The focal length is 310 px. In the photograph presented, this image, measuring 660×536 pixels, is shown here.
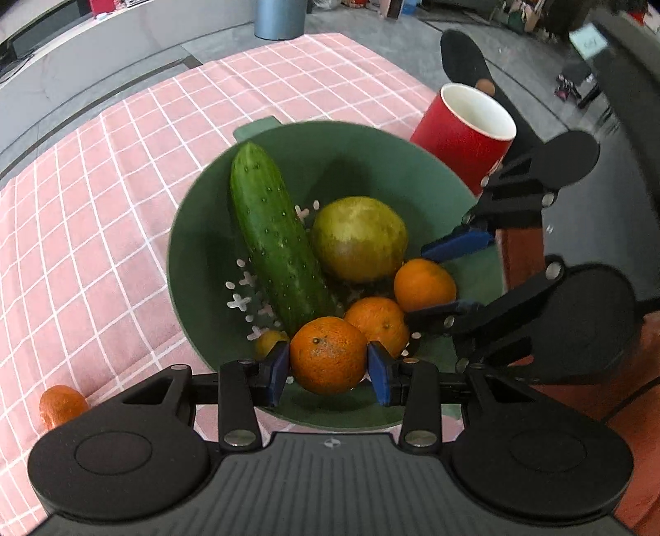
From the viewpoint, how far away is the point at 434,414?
2.65 inches

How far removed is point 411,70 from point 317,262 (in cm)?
140.5

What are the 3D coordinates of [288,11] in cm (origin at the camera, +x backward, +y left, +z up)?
(-99.6, 18.9, 115.9)

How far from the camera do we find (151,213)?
0.243 metres

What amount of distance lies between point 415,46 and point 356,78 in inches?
56.20

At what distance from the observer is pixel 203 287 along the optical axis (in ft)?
0.586

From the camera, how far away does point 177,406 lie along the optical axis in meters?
0.069

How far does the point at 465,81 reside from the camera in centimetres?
33.9

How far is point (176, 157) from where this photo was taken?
0.271 m

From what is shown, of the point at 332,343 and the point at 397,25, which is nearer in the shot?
the point at 332,343

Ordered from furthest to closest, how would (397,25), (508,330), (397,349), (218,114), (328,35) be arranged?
(397,25) > (328,35) > (218,114) > (397,349) > (508,330)

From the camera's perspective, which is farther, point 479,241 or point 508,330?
point 479,241

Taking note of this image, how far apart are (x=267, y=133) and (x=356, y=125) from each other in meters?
0.063

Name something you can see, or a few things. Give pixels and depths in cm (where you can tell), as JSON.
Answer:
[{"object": "green colander bowl", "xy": [198, 256], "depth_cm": 17.5}, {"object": "large yellow-green fruit", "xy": [359, 237], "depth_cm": 19.2}, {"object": "grey bin", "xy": [280, 18], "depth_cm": 102.1}, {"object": "pink checked cloth", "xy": [103, 205], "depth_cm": 23.9}, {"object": "small yellow fruit", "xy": [268, 342]}, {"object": "cucumber", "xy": [272, 235], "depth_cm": 17.4}]

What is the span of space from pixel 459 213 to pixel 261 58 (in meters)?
0.369

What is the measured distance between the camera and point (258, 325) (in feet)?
0.711

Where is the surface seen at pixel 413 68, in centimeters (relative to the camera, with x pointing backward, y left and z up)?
(-119.0, -39.3, 96.2)

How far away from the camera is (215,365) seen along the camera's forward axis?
0.133 metres
